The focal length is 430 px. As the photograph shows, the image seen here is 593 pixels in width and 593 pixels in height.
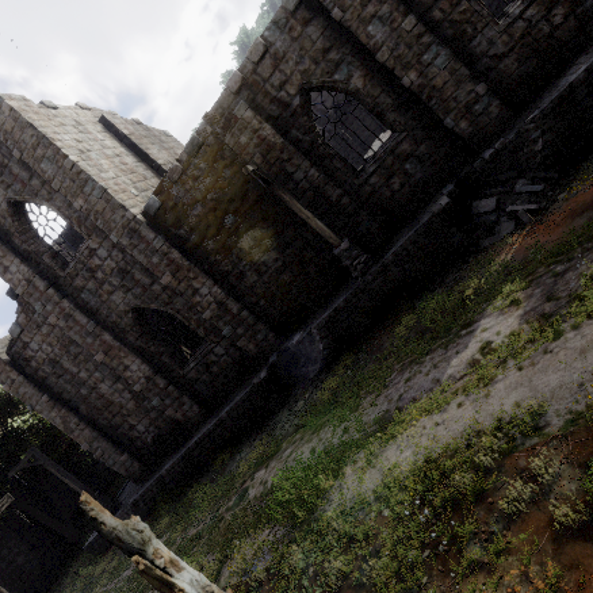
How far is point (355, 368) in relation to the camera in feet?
40.2

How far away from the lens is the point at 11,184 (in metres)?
15.3

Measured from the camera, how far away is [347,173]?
13734mm

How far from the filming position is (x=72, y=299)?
16.6m

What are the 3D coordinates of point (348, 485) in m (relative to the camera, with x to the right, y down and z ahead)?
(0.95, 3.56, 8.28)

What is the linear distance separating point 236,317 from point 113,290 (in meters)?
4.98

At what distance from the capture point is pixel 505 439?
20.9 ft

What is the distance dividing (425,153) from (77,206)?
11.8 meters

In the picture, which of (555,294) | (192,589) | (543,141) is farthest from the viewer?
(543,141)

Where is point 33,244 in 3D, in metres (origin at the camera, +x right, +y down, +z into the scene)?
(-10.17, -2.02, 16.13)

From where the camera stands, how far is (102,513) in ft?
21.2

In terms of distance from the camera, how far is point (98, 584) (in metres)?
15.5

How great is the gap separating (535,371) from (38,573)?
28587 millimetres

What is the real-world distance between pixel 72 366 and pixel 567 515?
18067 mm

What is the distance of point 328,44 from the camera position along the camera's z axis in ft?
40.8

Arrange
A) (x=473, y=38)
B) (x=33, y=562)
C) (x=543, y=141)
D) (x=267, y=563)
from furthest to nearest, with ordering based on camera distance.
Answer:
1. (x=33, y=562)
2. (x=473, y=38)
3. (x=543, y=141)
4. (x=267, y=563)

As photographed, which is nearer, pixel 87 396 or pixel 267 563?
pixel 267 563

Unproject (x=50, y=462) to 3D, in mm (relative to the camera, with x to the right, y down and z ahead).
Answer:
(-11155, 7476, 19091)

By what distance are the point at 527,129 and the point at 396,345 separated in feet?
20.8

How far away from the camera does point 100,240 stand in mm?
15630

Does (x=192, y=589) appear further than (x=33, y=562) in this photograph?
No

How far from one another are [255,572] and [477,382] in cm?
564

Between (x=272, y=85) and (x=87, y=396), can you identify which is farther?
(x=87, y=396)
